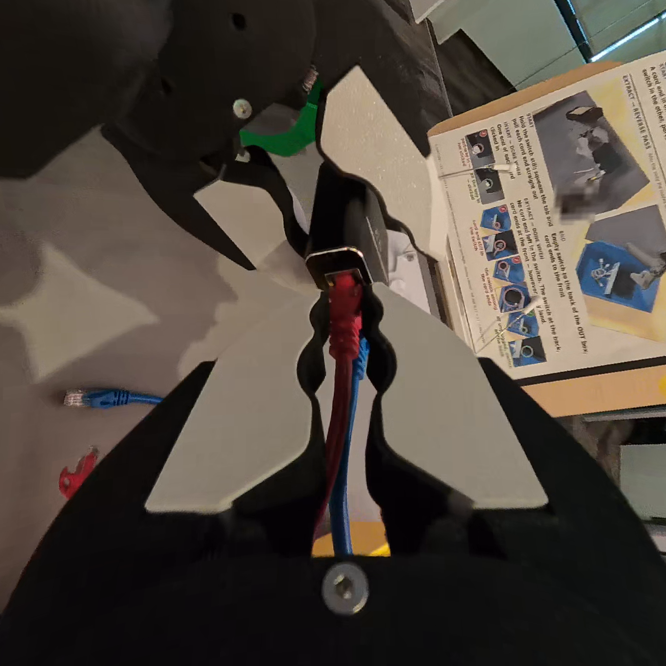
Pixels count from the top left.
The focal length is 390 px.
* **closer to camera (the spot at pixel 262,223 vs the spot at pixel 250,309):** The spot at pixel 262,223.
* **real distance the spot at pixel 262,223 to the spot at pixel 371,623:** 136mm.
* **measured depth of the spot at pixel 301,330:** 107mm.
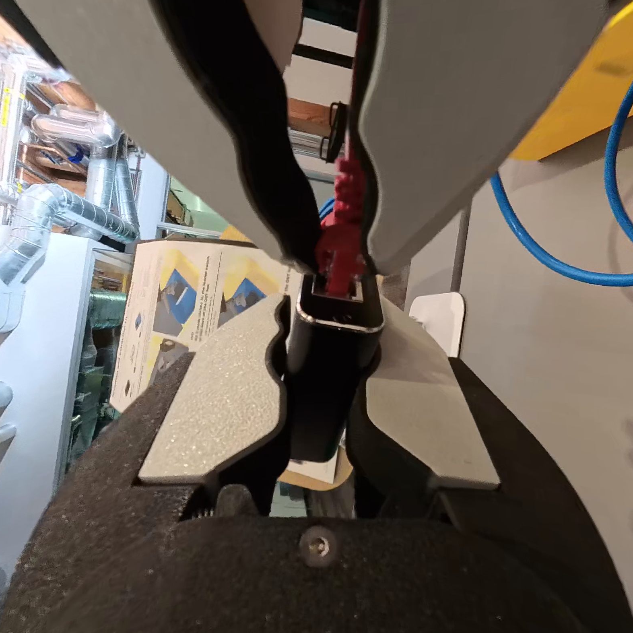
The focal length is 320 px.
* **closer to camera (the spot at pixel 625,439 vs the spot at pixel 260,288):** The spot at pixel 625,439.
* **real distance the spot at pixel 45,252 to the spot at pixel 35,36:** 3179mm.
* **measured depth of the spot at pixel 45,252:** 2490mm.
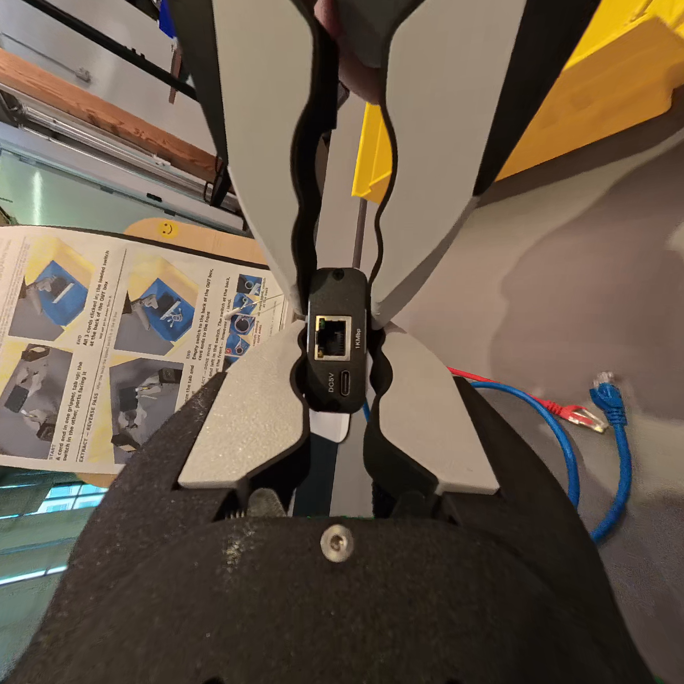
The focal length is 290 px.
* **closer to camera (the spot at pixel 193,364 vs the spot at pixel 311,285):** The spot at pixel 311,285.
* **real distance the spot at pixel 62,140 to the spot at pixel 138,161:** 752mm.
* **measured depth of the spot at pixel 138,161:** 3726mm.
